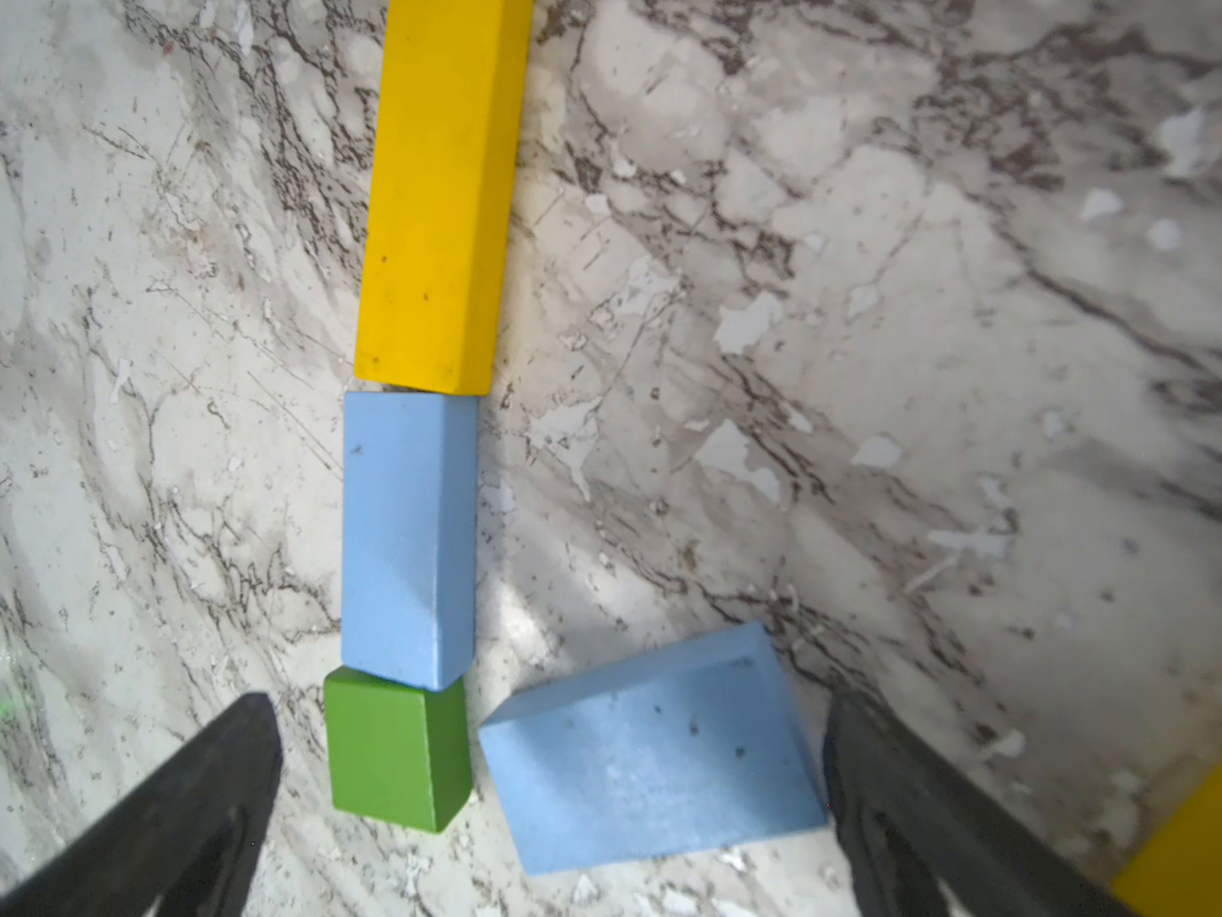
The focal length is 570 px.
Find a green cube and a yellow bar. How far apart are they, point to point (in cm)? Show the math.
Green cube: at (395, 746), depth ~ 12.8 cm
Yellow bar: at (444, 159), depth ~ 12.0 cm
Offset in the image plane ~ 12.1 cm
Depth offset = 12.8 - 12.0 = 0.8 cm
Distance = sqrt(offset in the image plane**2 + depth offset**2) = sqrt(12.1**2 + 0.8**2) = 12.1 cm
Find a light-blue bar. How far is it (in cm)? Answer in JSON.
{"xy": [409, 536], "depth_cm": 12.6}
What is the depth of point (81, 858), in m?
0.064
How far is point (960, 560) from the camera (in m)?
0.096
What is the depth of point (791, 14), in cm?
10.5
